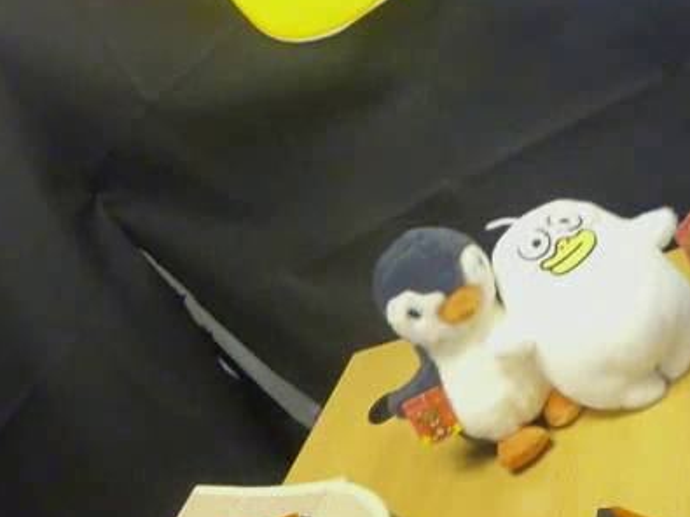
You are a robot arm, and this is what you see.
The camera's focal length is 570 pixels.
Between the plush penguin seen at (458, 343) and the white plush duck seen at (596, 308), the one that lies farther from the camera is the plush penguin.
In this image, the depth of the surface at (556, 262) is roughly 40.1 cm.
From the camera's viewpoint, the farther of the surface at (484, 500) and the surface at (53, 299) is the surface at (53, 299).
